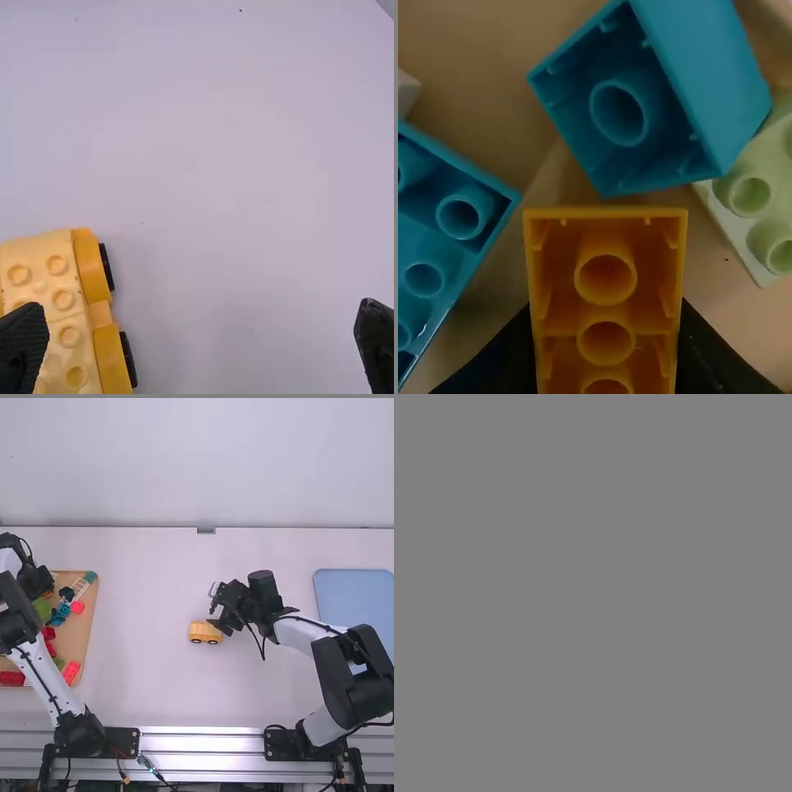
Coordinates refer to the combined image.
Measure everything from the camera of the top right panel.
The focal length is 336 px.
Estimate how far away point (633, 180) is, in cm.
6.7
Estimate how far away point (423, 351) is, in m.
0.08
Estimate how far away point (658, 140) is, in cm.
6.4
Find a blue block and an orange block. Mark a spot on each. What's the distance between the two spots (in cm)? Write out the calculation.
Blue block: at (623, 103), depth: about 6.3 cm
Orange block: at (606, 301), depth: about 6.9 cm
Gap across the image: about 3.9 cm
Depth gap = 6.9 - 6.3 = 0.6 cm
Distance = sqrt(gap across the image^2 + depth gap^2) = sqrt(3.9^2 + 0.6^2) = 3.9 cm
